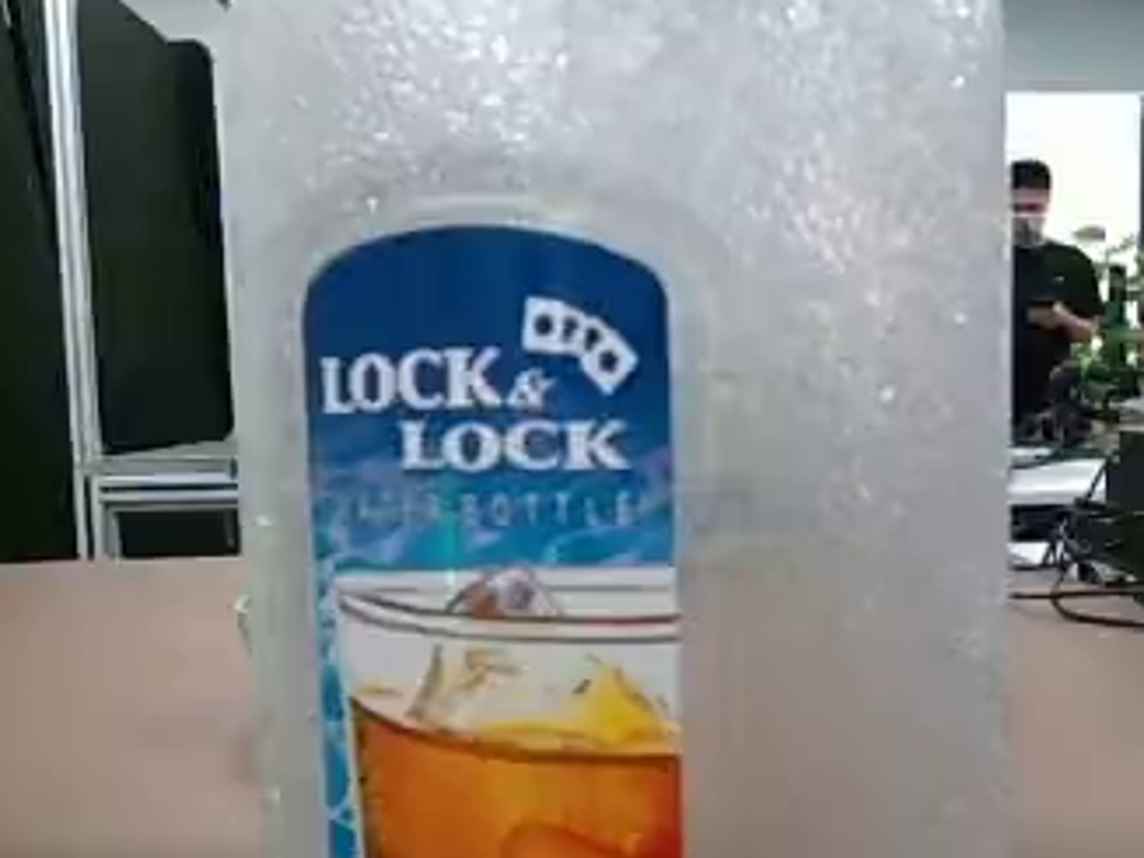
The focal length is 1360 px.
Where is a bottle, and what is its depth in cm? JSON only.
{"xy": [617, 50], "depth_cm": 12.0}
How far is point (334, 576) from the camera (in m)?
0.130
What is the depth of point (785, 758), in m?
0.128
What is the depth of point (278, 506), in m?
0.136
